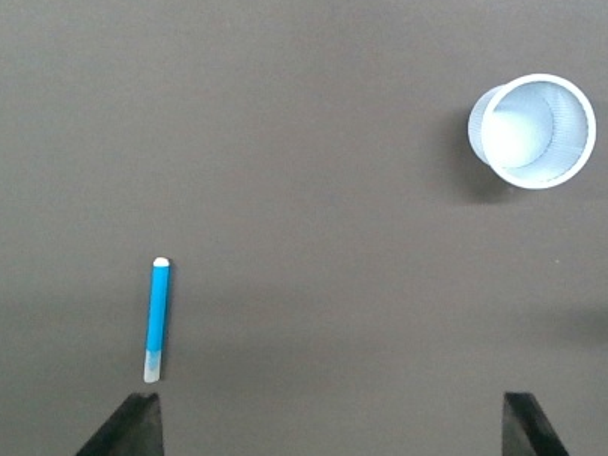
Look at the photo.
1. Depth of the spot at (95, 86) from the viewer?
57.4 cm
2. which of the spot at (599, 200) and the spot at (76, 384) does the camera see from farther away
the spot at (76, 384)
3. Is the spot at (569, 57) more remote from the camera than the spot at (79, 211)?
no
4. How far off is the spot at (367, 343) from whoever took this picture?
59.5 cm
5. How far into the scene is the spot at (258, 340), counting from the camera?
60.9 cm
6. Any idea how far the spot at (599, 200) is from the spot at (76, 384)?
56.9 cm
